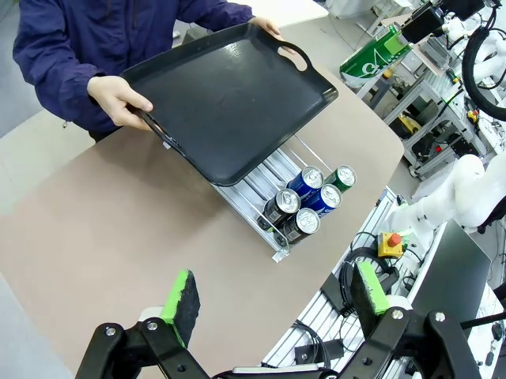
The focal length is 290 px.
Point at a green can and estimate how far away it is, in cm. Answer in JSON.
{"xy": [343, 178], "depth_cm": 59.3}
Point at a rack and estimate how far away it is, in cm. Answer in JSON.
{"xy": [248, 197], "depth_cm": 65.6}
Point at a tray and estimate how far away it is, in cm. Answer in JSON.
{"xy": [229, 98], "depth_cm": 54.6}
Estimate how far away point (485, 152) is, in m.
1.61
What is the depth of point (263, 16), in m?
1.06
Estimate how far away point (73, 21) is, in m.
0.45
